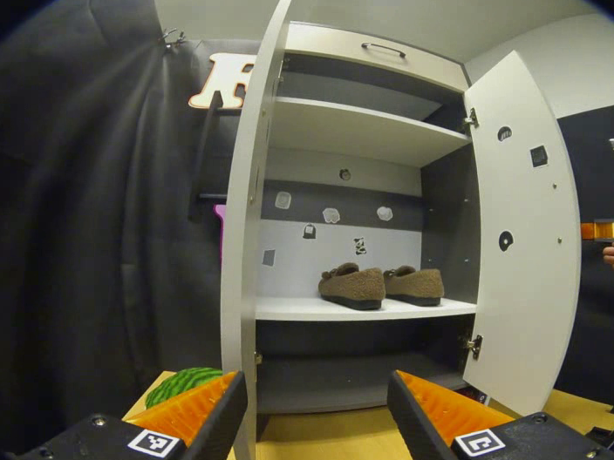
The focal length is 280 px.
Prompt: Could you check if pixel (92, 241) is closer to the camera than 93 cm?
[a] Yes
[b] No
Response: [a] Yes

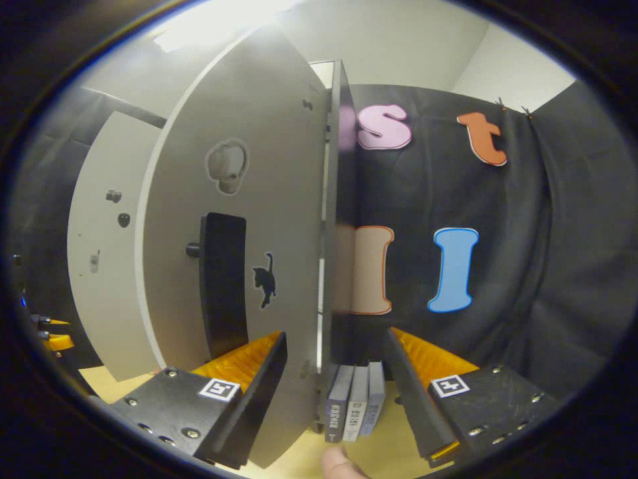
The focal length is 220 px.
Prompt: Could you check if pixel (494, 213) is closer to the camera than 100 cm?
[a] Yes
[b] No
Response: [a] Yes

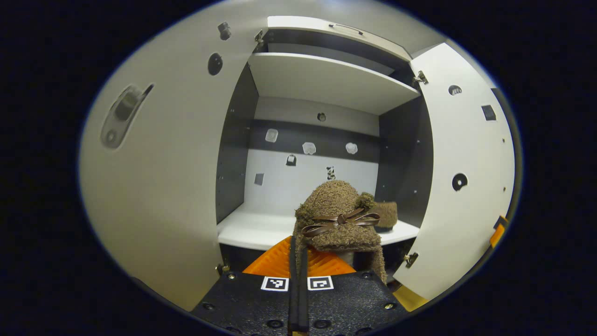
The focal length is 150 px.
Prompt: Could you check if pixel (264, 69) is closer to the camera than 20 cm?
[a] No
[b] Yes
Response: [a] No

